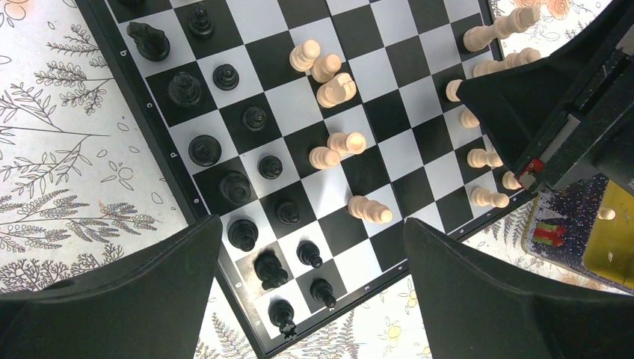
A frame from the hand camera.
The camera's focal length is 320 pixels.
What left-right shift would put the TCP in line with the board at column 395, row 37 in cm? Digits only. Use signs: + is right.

+5.8

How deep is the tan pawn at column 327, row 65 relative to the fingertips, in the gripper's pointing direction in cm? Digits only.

10.0

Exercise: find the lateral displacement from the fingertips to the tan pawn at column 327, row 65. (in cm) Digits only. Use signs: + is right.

+0.7

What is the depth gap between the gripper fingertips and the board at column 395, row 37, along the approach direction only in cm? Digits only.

15.3

